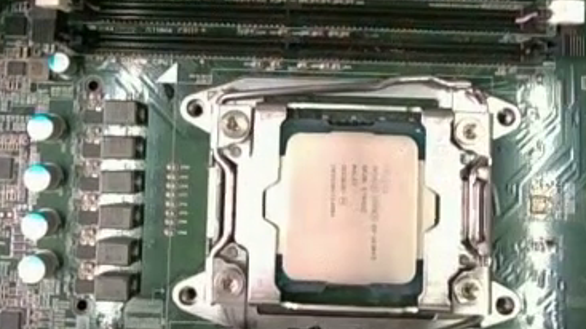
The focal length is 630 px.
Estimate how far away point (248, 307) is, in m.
0.19
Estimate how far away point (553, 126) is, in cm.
19.2
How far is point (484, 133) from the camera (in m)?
0.19
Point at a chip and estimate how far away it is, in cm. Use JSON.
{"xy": [345, 200], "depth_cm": 18.2}
